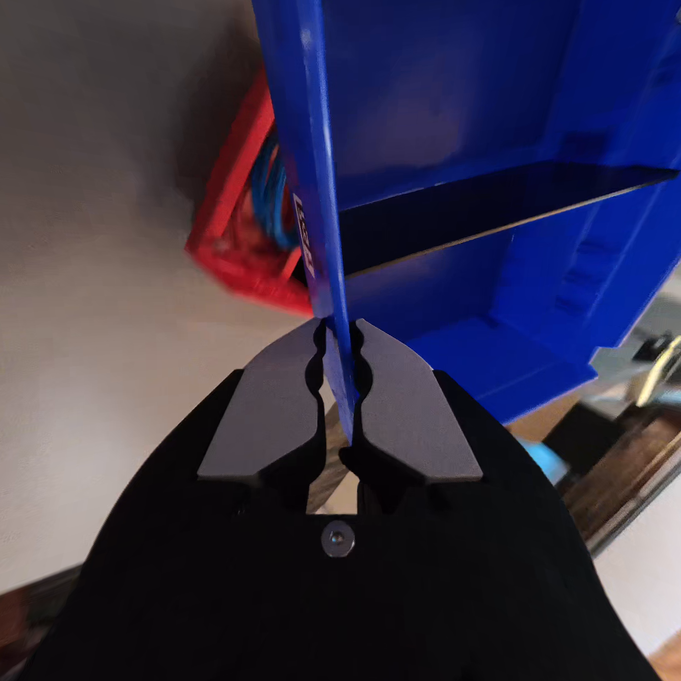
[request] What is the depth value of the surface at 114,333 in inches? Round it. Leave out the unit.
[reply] 12
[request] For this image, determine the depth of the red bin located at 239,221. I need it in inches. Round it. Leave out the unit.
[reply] 11
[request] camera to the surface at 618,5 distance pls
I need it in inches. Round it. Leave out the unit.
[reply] 6
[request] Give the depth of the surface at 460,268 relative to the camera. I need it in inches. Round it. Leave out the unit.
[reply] 9
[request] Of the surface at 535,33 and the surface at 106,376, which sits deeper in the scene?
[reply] surface at 106,376
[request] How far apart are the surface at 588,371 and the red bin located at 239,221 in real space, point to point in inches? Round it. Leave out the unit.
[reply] 13
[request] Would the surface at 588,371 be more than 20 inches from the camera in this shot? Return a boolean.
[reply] false
